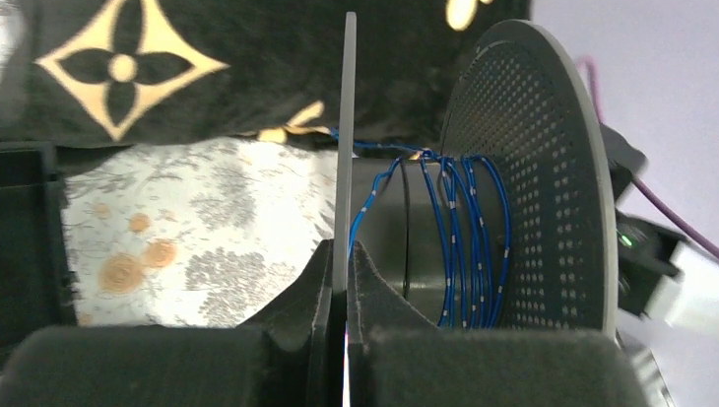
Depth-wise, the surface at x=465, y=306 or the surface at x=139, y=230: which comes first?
The surface at x=465, y=306.
